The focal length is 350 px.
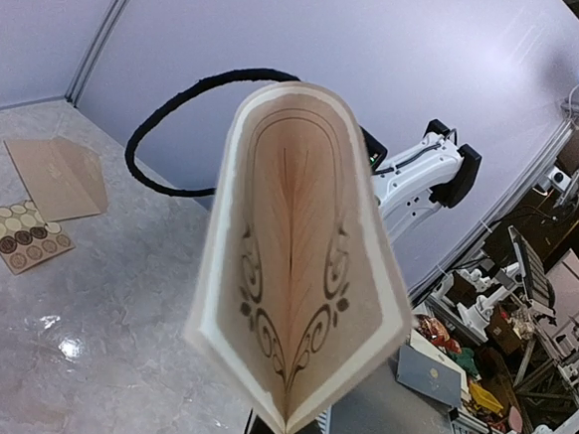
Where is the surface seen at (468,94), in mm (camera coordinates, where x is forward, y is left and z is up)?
(668, -389, 266)

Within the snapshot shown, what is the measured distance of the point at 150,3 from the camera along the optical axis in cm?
68.0

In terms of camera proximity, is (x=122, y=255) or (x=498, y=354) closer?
(x=122, y=255)

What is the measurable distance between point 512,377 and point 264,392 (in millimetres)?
4002

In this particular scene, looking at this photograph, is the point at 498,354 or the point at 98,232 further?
the point at 498,354

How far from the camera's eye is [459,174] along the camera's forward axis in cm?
47.3

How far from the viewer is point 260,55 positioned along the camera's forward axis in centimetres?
70.1

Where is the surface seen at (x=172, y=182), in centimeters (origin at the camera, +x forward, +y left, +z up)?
(81.3, 28.0, 8.4)

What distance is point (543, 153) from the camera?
2.207 feet

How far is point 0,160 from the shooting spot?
441 millimetres

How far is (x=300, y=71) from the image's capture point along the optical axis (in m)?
0.70

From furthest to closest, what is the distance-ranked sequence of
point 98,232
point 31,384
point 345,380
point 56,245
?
1. point 98,232
2. point 56,245
3. point 31,384
4. point 345,380

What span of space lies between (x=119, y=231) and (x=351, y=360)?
548 mm

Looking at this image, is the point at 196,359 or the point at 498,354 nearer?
the point at 196,359

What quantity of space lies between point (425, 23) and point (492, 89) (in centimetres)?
20.7

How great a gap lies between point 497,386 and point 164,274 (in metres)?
3.35

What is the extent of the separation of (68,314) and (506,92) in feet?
2.96

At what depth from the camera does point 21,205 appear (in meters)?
0.42

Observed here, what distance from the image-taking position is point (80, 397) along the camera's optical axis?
0.958ft

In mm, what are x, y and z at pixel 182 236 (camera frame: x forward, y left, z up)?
(634, 199, -37)

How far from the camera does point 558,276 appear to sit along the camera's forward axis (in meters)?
3.46

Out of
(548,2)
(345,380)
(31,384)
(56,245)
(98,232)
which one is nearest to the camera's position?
(345,380)

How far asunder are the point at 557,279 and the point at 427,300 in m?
3.65
